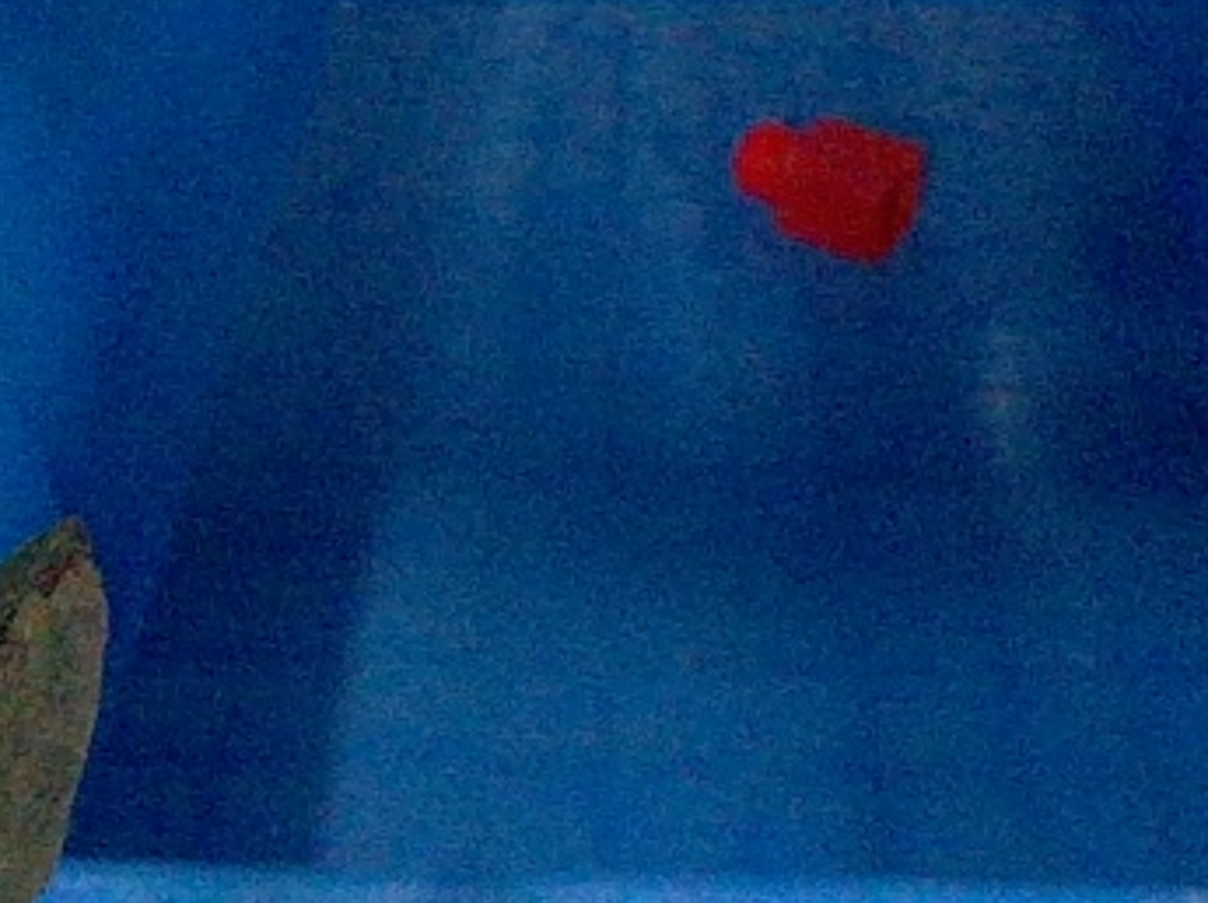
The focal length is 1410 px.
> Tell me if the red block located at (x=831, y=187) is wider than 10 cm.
no
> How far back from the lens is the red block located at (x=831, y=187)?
45.6 cm
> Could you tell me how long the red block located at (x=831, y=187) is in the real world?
6.5 cm
